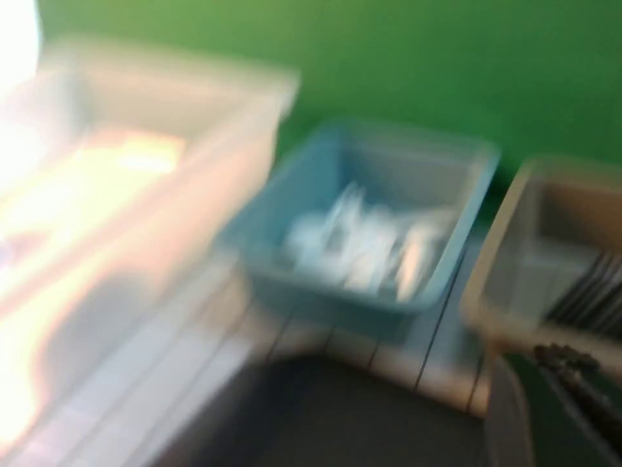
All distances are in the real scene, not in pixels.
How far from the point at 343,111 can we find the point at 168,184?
0.846 feet

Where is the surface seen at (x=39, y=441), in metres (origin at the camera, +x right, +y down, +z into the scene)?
(-0.239, 0.183, 0.518)

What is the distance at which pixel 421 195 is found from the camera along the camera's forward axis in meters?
0.738

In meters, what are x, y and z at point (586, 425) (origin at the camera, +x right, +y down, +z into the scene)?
(0.040, 0.028, 0.084)

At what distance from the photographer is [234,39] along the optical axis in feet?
2.453

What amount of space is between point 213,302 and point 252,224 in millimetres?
111

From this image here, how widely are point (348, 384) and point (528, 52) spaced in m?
0.391

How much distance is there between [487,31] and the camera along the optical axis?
625mm

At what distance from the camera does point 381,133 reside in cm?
73.4

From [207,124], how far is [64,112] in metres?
0.241

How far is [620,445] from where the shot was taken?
0.081 meters

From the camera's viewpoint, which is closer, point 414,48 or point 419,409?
point 419,409

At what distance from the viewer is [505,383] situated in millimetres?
98

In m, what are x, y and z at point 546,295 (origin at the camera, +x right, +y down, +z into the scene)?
(0.277, 0.073, 0.689)

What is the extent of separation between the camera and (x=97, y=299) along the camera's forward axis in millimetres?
541

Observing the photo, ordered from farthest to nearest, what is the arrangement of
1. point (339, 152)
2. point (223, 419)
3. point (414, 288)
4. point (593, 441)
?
point (339, 152), point (414, 288), point (223, 419), point (593, 441)

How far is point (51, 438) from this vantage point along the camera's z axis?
0.522 metres

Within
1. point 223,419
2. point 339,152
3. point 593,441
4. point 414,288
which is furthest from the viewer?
point 339,152

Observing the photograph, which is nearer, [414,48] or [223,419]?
[223,419]

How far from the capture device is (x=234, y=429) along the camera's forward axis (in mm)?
491

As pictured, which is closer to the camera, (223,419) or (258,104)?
(223,419)

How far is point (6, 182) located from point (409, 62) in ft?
1.877

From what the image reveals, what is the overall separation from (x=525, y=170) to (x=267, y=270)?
31.5 centimetres
